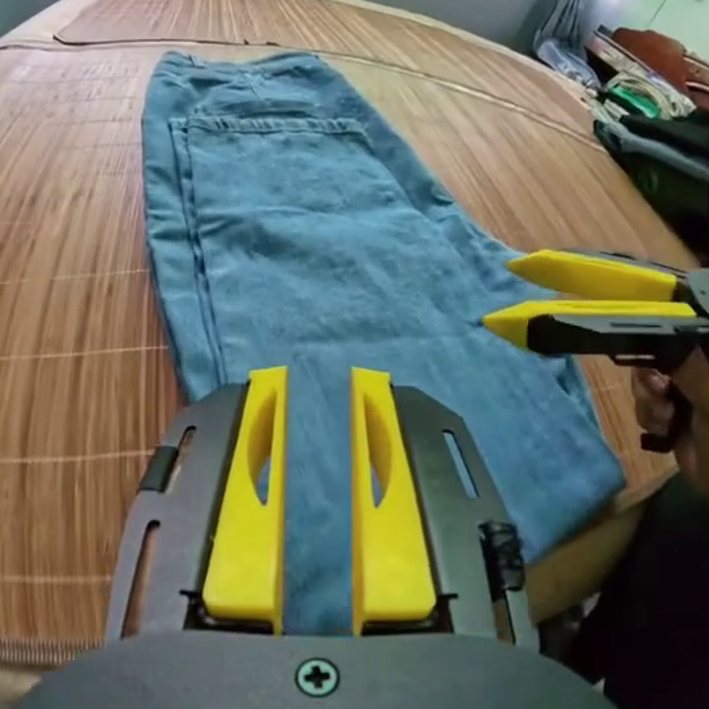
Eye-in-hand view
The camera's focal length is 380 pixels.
(1) How far does the spot at pixel 204,415 lie from the point of view of this shot? Measure in centimetres. Number only.
Solution: 9.6
(2) If I'm looking through this camera, how far away is the spot at pixel 501,281? Measure in centimetres. Number only.
Solution: 31.0
(3) What is the depth value of the spot at pixel 219,359? Measure in centimetres. Number only.
Solution: 19.4
(4) distance from camera to the spot at pixel 386,187? Measure in centimetres. Number only.
Solution: 32.6
(5) What depth does the camera see the spot at pixel 543,489 at? Measure in centimetres. Number only.
Solution: 21.7
(6) how far is it the spot at pixel 501,281 to the spot at pixel 219,359
Measure in centimetres. Number only.
Solution: 23.6
(7) The spot at pixel 530,413 is how far from the camera? Measure in centimetres. Number only.
Solution: 24.6
(8) what's the real distance the spot at pixel 566,439 to the spot at pixel 543,489
Measure in centimetres. Number only.
Solution: 4.3
